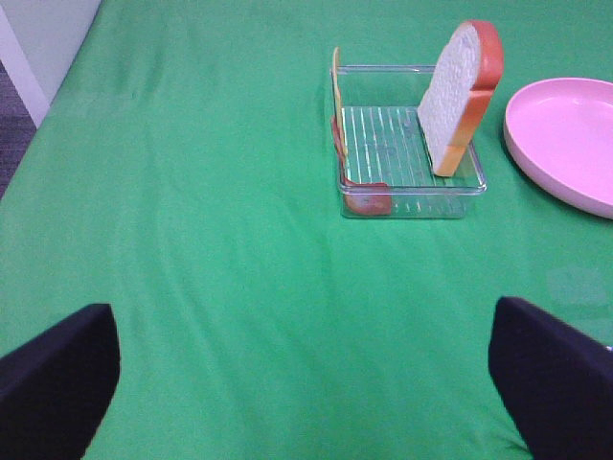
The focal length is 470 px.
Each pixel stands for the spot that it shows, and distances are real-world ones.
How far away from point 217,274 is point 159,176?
0.453 ft

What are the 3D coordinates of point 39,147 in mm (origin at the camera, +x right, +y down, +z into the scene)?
(-285, -66, 513)

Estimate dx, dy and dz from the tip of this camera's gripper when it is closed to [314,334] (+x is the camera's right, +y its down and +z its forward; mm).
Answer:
(8, 70, 262)

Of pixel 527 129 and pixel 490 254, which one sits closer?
pixel 490 254

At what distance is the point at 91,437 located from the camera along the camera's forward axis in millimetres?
107

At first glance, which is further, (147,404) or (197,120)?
(197,120)

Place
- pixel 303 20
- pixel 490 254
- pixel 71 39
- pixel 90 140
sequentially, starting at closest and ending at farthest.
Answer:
1. pixel 490 254
2. pixel 90 140
3. pixel 71 39
4. pixel 303 20

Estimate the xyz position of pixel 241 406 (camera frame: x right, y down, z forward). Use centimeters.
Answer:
(-4.6, 14.4, 34.6)

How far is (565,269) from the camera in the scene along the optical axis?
0.43 meters

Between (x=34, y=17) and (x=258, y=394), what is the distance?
46.7 centimetres

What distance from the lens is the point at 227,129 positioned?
53.9cm

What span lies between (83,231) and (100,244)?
0.079 ft

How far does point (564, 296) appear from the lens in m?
0.41

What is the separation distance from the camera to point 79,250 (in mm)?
429

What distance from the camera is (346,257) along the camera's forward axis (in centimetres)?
43.2

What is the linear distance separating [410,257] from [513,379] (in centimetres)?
32.6

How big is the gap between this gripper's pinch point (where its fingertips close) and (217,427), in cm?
25.6

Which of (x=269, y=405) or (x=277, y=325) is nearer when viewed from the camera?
(x=269, y=405)

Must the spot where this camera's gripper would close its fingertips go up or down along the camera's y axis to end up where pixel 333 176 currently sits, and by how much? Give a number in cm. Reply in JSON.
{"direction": "up", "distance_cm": 6.5}

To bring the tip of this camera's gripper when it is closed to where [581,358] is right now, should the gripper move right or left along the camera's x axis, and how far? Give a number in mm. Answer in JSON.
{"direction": "right", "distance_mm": 51}

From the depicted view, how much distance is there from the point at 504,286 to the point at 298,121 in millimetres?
283

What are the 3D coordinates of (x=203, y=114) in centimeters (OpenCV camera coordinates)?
(-11.9, -11.1, 55.5)

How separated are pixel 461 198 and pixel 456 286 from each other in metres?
0.09

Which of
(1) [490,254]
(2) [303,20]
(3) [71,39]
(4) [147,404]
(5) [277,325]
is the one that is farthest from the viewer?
(2) [303,20]

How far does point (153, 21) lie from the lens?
682mm

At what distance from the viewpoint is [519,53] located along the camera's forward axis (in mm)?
653

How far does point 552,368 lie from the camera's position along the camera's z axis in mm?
96
